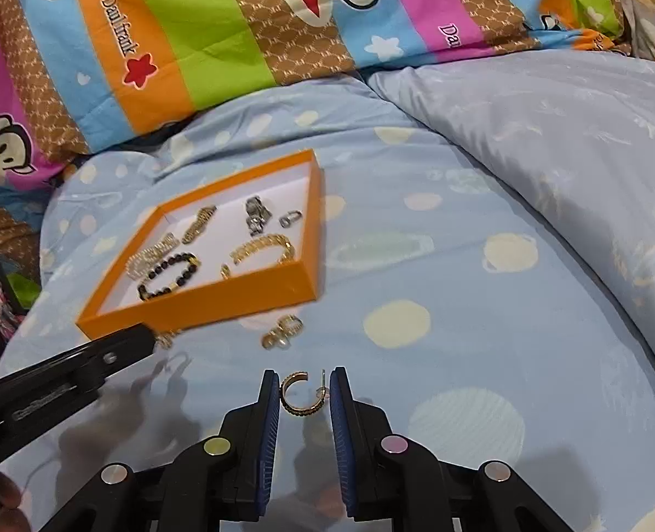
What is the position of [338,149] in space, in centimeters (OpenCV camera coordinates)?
(1.4, -14.1, 39.5)

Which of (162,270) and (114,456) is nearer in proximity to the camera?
(114,456)

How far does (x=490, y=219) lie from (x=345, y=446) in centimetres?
19.4

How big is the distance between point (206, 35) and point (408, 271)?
560 mm

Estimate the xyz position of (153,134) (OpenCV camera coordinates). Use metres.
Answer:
(-0.348, -0.279, 0.592)

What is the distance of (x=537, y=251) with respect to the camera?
0.181 metres

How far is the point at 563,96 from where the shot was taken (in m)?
0.278

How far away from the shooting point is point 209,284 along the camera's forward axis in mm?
199

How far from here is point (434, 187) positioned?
0.267 metres

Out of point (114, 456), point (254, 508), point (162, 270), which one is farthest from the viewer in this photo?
point (162, 270)

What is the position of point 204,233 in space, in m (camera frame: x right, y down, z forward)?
(-0.129, -0.036, 0.339)

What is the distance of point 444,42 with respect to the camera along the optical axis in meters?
0.506

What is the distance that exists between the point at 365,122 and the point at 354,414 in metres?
0.403

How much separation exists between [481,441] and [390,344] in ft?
0.221

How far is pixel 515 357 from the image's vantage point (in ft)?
0.446

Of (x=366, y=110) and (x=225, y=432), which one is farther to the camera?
(x=366, y=110)

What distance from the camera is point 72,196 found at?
22.61 inches

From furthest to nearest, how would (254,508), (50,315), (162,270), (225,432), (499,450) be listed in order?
(50,315) > (162,270) > (499,450) > (225,432) > (254,508)

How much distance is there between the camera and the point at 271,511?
112 millimetres

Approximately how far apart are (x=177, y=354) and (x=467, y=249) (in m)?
0.200

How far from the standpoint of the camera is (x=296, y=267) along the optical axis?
19.0 cm

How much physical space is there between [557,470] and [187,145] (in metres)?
0.654

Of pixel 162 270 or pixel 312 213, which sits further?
pixel 162 270
